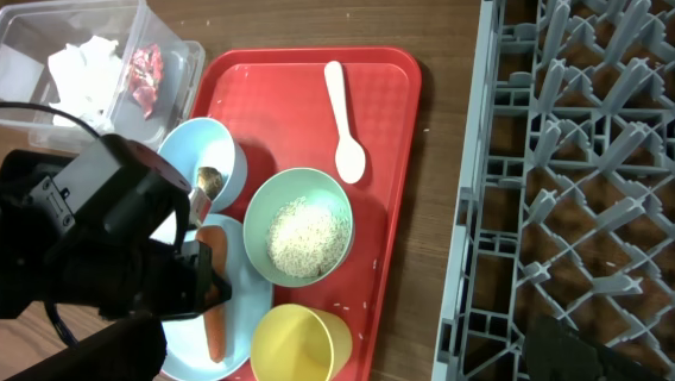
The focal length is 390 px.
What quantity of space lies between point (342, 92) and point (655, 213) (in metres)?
0.32

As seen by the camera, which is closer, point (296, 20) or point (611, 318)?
point (611, 318)

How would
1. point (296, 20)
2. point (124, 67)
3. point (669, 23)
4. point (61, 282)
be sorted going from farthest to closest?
point (296, 20) > point (124, 67) > point (669, 23) > point (61, 282)

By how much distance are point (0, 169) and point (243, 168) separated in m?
0.44

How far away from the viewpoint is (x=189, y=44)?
0.55 meters

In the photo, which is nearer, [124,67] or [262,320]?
[262,320]

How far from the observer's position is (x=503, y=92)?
373 millimetres

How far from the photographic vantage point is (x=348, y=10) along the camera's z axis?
487mm

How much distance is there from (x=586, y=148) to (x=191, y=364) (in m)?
0.45

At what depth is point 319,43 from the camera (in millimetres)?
489

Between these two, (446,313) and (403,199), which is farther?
(403,199)

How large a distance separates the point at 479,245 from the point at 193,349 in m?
0.33

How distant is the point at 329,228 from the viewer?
1.325ft

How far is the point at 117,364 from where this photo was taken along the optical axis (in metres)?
0.08

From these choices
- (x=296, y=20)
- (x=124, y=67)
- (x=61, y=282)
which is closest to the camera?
(x=61, y=282)

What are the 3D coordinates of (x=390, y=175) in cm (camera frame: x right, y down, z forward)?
(5.6, -1.6, 40.7)

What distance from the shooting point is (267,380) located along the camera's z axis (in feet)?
1.09

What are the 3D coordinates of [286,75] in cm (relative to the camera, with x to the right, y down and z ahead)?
(-6.4, -14.6, 49.1)

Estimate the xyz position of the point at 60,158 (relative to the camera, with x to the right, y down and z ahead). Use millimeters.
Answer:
(-422, -48, 587)

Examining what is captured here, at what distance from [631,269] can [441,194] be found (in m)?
0.17

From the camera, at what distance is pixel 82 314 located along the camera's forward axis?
0.51m

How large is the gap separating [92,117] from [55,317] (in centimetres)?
39.4

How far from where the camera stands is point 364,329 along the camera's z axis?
376 mm
